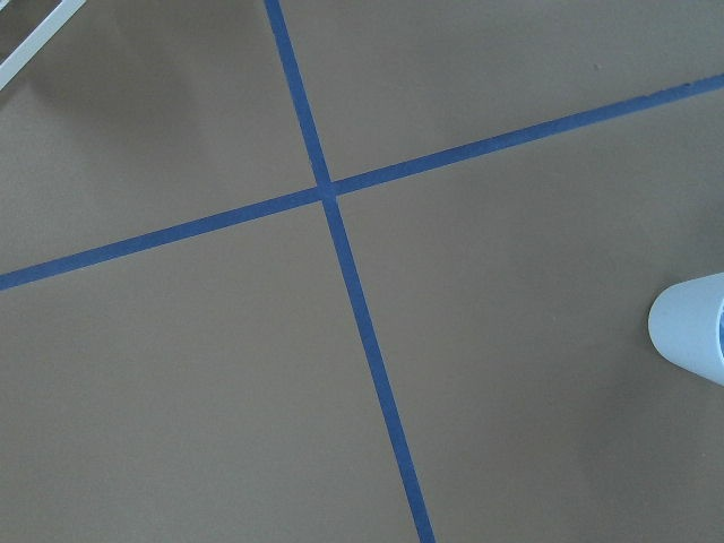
Q1. Estimate how far from the lens the spot at (100, 483) is. (in cm)
A1. 35

Q2. Report the depth value at the spot at (623, 244). (in cm)
A2. 36

Q3. Checking: how far is the spot at (119, 68) from my camera right now? (in cm)
A3. 36

Q4. Camera distance of the spot at (543, 293)? (in cm)
A4. 36

Q5. How far off is the spot at (55, 137) from whoever took this picture? (in cm)
A5. 36

Q6. What is the direct line distance between the spot at (119, 68) and the spot at (649, 283)? (in cm)
A6. 39

Q7. Compute the depth of the spot at (649, 283) in camera coordinates. (in cm)
A7. 36

